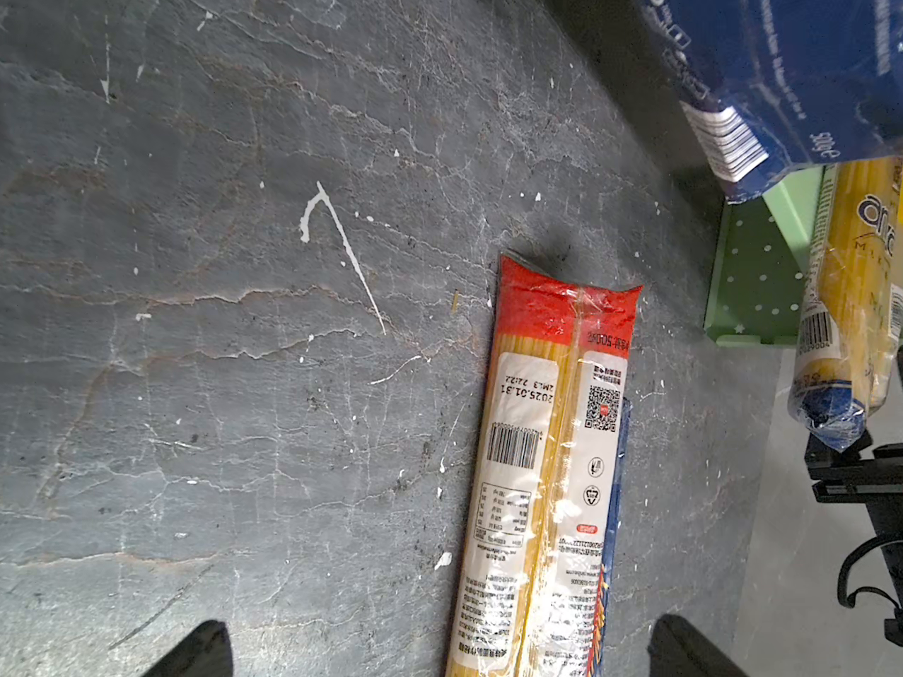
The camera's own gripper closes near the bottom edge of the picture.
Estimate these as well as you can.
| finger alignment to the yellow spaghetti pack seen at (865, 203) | 0.242 m right / 0.050 m up |
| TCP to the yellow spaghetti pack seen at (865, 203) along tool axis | 0.216 m |
